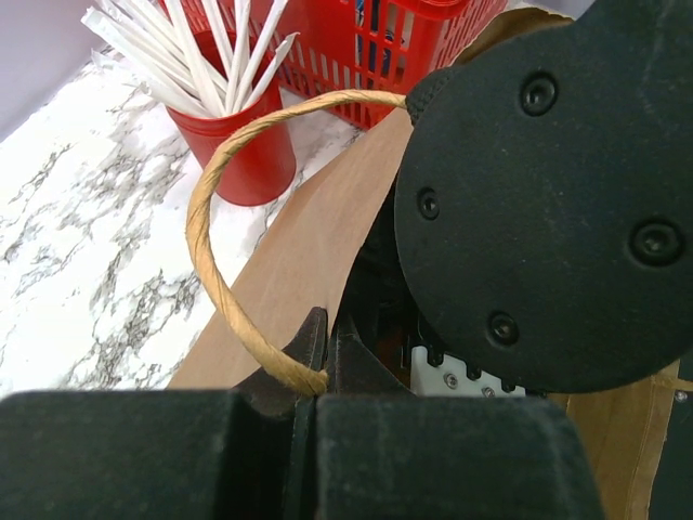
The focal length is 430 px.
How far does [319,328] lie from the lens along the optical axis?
0.120m

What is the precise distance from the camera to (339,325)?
12.5 centimetres

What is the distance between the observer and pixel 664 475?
0.389 meters

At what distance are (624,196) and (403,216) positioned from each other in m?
0.044

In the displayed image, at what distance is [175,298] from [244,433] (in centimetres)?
45.6

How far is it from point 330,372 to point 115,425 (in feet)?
0.201

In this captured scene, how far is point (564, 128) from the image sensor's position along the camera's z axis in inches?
2.45

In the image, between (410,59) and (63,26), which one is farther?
(63,26)

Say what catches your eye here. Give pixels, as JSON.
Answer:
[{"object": "twine handle", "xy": [201, 248]}]

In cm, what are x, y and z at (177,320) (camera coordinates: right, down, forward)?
(-18.4, 5.9, 45.2)

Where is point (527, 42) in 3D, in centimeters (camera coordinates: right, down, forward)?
(2.8, -3.5, 6.6)

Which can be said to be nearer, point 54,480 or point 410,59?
point 54,480

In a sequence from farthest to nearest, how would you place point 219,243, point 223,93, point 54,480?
point 219,243
point 223,93
point 54,480

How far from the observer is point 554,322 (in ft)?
0.218

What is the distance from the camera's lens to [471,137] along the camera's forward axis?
0.076 metres

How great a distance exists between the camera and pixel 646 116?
5.5 centimetres

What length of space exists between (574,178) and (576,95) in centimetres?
1.2

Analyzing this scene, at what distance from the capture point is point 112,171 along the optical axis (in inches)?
20.34
